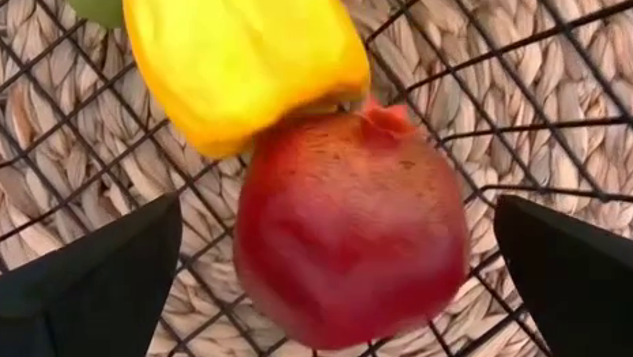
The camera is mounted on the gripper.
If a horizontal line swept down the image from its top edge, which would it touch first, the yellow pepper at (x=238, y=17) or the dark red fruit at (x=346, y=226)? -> The yellow pepper.
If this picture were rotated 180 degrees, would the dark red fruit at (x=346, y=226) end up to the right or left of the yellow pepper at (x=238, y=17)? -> Left.
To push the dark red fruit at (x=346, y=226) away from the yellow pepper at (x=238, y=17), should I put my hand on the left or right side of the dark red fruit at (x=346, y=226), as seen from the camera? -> Left.
